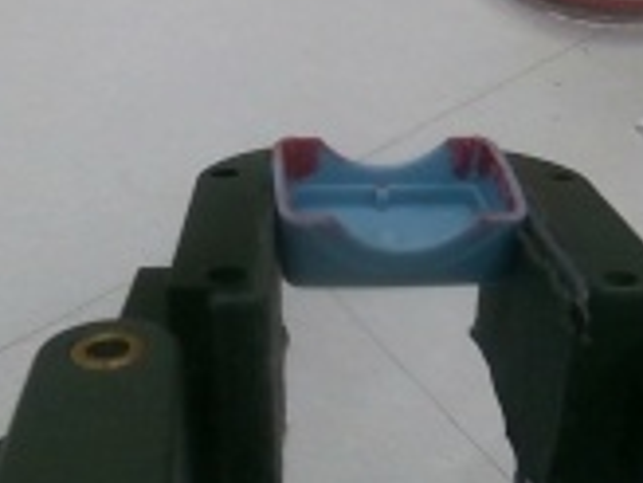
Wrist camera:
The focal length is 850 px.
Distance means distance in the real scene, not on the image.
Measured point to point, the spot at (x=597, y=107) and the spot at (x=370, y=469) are 12 centimetres apart.
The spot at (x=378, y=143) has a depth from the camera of 22 centimetres.
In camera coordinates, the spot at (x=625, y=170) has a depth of 22 centimetres.
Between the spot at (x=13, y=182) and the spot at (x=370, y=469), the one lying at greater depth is the spot at (x=13, y=182).
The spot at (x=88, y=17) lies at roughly 25 centimetres from the camera.
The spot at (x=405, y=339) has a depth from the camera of 18 centimetres.
